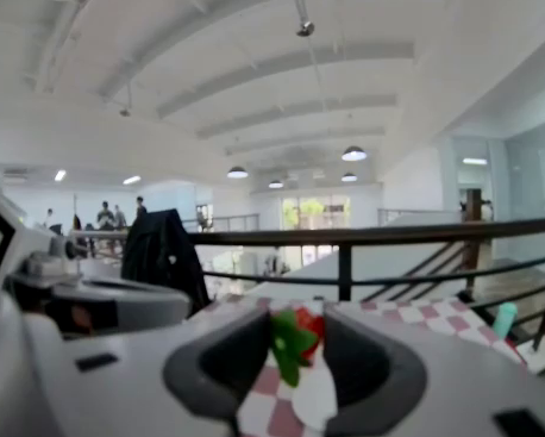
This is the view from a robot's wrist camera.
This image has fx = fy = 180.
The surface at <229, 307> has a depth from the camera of 66.2 cm.
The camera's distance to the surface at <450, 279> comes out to 52.0 cm.
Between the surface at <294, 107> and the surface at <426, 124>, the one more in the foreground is the surface at <426, 124>.
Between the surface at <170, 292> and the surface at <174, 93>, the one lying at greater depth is the surface at <174, 93>.
